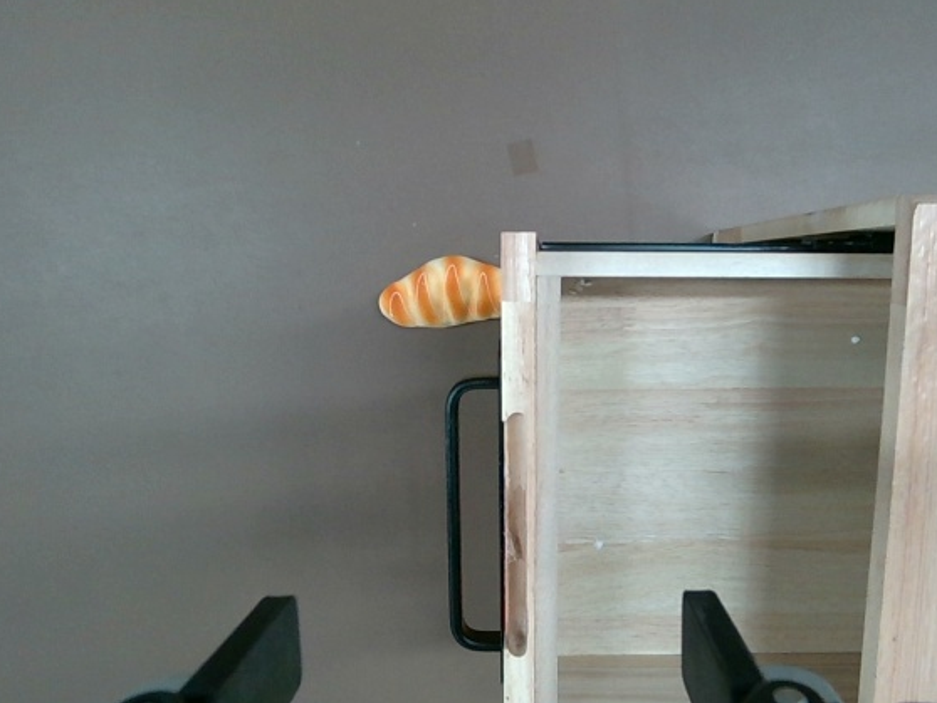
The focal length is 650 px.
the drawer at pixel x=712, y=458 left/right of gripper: right
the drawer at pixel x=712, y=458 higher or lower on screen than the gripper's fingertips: higher
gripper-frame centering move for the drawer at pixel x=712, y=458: 13.2 centimeters right / 5.3 centimeters down
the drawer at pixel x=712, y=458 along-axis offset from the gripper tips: 26.1 centimeters
